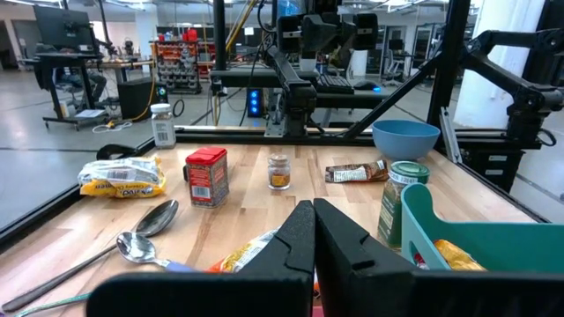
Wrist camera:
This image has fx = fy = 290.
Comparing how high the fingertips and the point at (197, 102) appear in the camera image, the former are lower.
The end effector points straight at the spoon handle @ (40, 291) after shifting 265 mm left and 172 mm down.
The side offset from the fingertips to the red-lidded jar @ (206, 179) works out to 131 mm left.
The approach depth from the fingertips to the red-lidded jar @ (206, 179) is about 308 mm.
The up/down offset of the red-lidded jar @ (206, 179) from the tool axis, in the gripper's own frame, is 120 mm down.
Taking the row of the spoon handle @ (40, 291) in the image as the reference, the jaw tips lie above it.
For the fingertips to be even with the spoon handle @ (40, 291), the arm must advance 133 mm.
